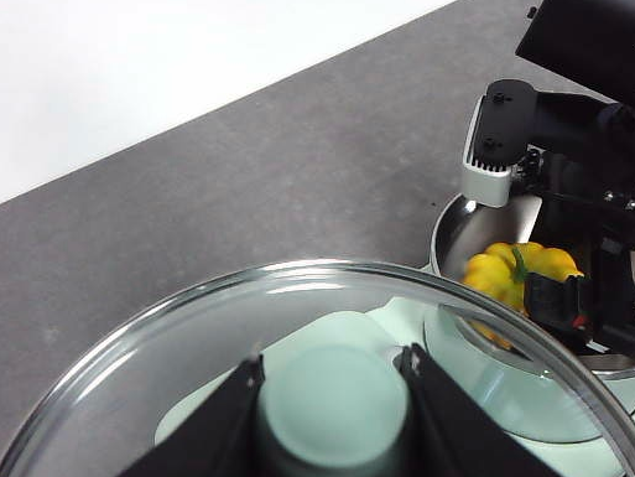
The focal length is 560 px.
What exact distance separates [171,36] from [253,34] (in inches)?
3.94

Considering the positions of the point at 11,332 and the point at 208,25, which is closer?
the point at 11,332

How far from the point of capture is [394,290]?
0.19 meters

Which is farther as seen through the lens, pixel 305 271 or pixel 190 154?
pixel 190 154

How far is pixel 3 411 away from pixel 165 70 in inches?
14.86

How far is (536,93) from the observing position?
0.949 ft

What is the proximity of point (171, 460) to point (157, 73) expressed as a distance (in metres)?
0.60

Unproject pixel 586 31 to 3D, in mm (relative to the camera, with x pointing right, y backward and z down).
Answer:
(105, -218, -81)

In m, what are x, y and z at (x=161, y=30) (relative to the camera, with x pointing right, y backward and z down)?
(-0.165, -0.602, -0.221)

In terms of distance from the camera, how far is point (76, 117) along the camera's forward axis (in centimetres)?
60.9

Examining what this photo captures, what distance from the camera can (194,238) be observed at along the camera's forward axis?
56.1 centimetres

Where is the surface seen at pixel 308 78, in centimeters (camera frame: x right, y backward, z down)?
(-1.1, -72.3, -20.6)

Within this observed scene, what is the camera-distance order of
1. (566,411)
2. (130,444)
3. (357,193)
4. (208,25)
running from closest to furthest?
(566,411) → (130,444) → (357,193) → (208,25)

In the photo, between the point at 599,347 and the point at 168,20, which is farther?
the point at 168,20

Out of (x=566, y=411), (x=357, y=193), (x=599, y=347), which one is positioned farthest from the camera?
(x=357, y=193)

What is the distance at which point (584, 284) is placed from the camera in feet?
0.93

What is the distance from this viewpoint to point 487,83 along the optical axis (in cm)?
68.6

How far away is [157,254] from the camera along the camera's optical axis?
1.808 feet

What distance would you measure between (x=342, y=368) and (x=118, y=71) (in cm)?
59.1

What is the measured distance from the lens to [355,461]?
79mm

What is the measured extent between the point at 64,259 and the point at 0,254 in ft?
0.22

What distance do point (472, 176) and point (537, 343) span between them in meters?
0.12

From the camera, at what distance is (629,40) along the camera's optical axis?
21.3 centimetres
